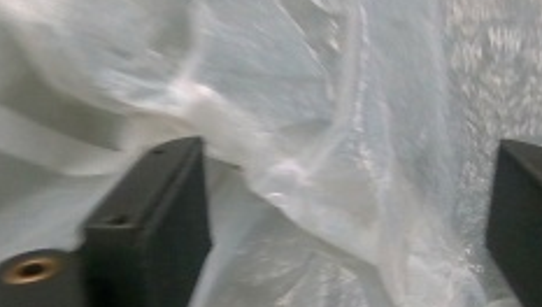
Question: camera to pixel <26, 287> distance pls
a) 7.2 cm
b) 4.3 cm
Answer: a

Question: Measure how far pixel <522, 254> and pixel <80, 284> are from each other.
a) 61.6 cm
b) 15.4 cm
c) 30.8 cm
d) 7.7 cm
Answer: d

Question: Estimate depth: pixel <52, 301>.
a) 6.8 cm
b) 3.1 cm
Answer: a

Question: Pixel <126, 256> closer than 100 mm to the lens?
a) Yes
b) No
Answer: a

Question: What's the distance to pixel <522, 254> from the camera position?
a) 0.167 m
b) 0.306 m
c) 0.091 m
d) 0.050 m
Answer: c

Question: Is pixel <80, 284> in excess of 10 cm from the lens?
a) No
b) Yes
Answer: a

